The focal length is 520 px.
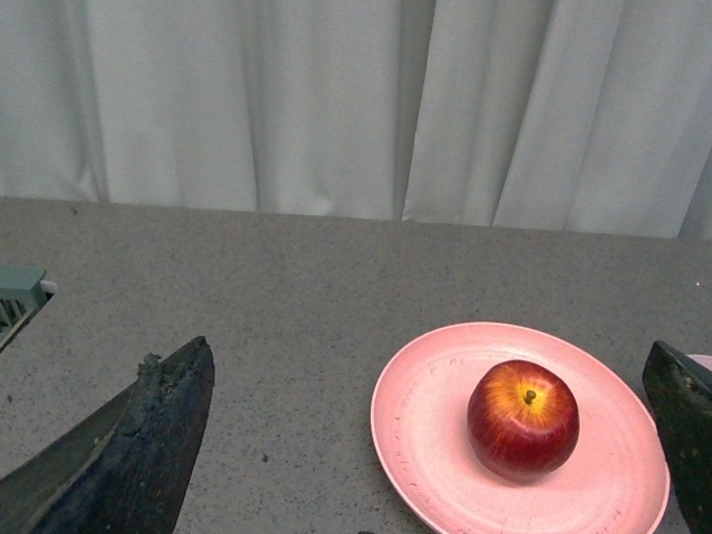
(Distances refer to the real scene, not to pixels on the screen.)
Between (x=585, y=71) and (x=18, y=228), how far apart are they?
70.8cm

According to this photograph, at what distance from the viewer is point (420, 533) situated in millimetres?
351

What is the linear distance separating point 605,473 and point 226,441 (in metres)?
0.292

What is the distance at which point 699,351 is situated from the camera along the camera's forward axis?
0.518m

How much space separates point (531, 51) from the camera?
586 millimetres

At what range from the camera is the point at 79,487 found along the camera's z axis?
64 millimetres

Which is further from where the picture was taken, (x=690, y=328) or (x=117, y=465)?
(x=690, y=328)

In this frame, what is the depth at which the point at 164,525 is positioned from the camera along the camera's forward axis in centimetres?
8.3

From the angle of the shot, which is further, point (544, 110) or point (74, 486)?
point (544, 110)

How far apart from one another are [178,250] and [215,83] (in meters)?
0.203

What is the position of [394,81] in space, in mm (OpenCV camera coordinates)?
(46, -218, 601)

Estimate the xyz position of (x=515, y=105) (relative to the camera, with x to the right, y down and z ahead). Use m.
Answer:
(0.195, -0.197, 0.622)

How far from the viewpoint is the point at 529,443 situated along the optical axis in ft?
1.113

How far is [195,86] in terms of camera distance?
2.015ft

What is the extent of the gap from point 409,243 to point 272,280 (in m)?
0.184

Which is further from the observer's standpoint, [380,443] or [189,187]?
[189,187]

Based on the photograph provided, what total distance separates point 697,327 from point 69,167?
79.2cm

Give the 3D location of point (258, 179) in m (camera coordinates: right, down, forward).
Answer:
(-0.128, -0.116, 0.689)

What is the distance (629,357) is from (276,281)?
377mm

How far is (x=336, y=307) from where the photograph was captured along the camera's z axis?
549mm

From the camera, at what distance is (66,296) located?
55.1 cm

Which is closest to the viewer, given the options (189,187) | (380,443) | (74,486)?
(74,486)

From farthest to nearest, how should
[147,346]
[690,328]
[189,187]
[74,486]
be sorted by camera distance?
[189,187] > [690,328] > [147,346] > [74,486]
